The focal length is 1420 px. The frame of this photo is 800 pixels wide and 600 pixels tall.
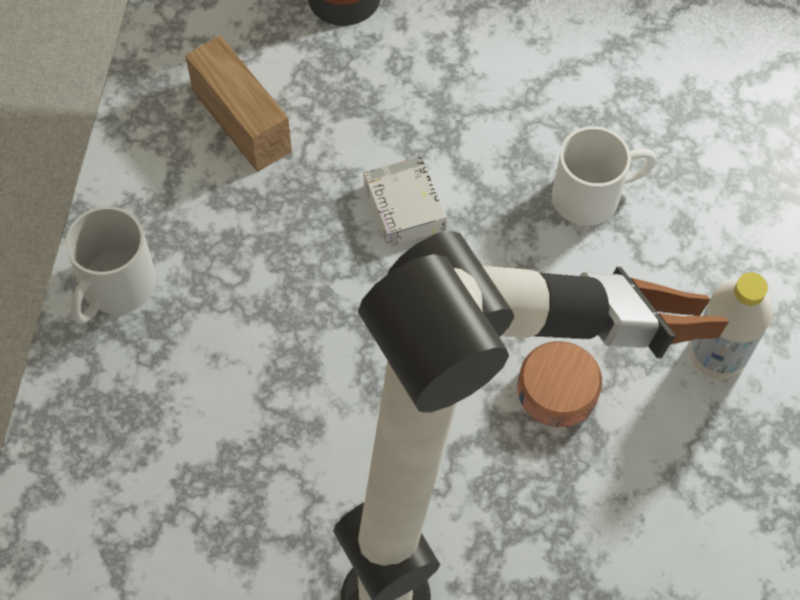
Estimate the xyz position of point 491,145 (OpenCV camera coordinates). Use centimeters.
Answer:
(10.4, -17.5, 161.3)

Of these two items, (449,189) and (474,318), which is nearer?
(474,318)

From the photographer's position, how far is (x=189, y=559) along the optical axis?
4.571 feet

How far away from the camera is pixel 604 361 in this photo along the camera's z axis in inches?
58.82

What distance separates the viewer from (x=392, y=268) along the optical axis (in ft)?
3.301

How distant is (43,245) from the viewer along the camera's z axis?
232.7 centimetres

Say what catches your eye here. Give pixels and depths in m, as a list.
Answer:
- mug (596, 166): 1.588 m
- block (239, 103): 1.551 m

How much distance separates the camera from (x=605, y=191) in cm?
150.5

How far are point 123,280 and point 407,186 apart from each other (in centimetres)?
32.5

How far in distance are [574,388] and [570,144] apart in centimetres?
27.4

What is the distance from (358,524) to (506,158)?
0.566 meters

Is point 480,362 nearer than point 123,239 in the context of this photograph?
Yes

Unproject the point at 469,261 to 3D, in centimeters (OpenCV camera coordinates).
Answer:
(4.9, -2.7, 99.8)

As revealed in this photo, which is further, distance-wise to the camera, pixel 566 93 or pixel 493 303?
pixel 566 93

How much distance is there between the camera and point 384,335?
845mm

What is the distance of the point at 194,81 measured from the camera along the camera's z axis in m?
1.609

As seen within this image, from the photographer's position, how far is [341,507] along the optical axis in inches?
55.86

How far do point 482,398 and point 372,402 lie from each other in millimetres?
114
